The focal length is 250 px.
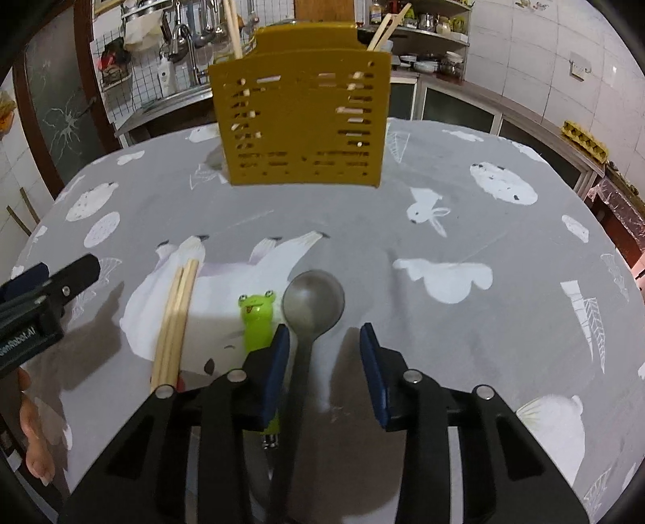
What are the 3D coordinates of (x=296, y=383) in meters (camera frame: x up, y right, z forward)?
(-0.062, -0.014, 0.119)

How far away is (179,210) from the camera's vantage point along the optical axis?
8.47 inches

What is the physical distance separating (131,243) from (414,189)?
0.283m

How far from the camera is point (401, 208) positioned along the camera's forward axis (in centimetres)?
20.6

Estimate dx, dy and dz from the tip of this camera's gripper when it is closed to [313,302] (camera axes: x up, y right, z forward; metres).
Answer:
(0.014, -0.007, 0.016)

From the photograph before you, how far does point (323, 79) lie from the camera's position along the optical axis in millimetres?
156

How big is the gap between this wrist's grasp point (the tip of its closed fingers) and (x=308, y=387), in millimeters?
31

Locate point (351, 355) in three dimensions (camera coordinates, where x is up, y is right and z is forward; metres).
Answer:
(-0.049, 0.015, 0.128)

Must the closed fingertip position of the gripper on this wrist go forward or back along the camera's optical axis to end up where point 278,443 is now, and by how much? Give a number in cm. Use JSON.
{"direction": "back", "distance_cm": 3.1}

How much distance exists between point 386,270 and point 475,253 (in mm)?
80

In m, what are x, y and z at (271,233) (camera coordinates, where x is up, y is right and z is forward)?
(0.024, -0.040, 0.188)

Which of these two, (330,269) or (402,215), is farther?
(402,215)

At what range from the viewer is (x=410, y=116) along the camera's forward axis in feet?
4.081

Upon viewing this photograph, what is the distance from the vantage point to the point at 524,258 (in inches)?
6.60

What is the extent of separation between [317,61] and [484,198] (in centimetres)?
21.1

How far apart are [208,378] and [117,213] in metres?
0.250

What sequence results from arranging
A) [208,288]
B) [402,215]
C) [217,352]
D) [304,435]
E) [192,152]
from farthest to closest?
1. [192,152]
2. [402,215]
3. [208,288]
4. [217,352]
5. [304,435]

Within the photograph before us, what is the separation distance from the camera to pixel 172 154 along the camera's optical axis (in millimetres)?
304

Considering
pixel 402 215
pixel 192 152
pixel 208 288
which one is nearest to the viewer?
pixel 208 288

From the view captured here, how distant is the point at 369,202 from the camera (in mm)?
211

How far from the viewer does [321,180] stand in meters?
0.230

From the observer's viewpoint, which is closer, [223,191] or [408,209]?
[408,209]

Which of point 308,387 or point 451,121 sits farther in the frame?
point 451,121

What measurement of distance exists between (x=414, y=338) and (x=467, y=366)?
0.127 ft

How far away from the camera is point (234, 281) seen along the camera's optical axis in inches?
6.33

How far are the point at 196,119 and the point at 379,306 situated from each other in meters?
1.075

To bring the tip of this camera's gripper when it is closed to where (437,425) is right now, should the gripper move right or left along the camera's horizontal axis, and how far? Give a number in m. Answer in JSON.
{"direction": "right", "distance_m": 0.028}
